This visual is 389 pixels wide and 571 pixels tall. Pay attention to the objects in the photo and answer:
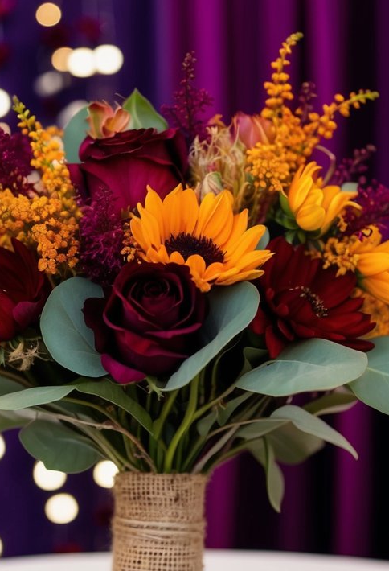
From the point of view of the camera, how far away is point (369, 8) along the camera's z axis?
2.20 m

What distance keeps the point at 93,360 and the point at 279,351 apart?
127 millimetres

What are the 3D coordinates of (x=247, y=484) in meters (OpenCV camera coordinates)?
(0.12, 0.46, 2.17)

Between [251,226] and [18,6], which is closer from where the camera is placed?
[251,226]

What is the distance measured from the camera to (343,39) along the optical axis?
2151mm

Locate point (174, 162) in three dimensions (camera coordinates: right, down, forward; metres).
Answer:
(-0.01, -0.09, 0.70)

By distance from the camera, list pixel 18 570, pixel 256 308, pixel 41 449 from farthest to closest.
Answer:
pixel 18 570 → pixel 41 449 → pixel 256 308

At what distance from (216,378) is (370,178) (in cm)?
155

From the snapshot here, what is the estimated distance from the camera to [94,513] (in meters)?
2.24

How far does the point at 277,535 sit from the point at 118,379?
1.66 meters

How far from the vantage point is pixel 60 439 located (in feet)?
2.49

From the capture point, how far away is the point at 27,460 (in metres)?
2.23

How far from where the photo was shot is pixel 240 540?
2175 mm

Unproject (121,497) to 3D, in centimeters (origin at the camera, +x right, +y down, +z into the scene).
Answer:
(-6, 17, 74)

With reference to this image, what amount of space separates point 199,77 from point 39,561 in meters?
1.21

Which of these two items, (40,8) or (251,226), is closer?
(251,226)

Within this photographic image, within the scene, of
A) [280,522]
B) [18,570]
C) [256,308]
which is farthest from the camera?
[280,522]

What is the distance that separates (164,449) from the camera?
72cm

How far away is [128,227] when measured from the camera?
66 centimetres

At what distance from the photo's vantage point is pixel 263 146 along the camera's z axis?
0.70 metres

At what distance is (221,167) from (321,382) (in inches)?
7.8

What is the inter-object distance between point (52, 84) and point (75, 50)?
0.10 metres
